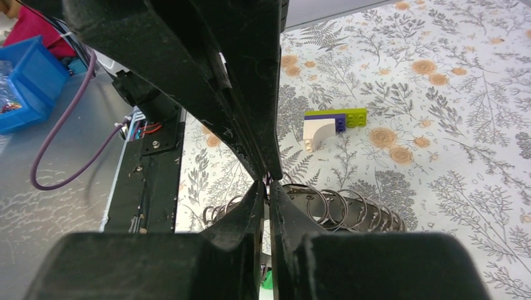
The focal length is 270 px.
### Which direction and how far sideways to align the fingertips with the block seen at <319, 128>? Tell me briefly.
I'd say 7.9 cm to the right.

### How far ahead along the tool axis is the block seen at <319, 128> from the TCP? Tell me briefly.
The block seen at <319, 128>: 21.4 cm.

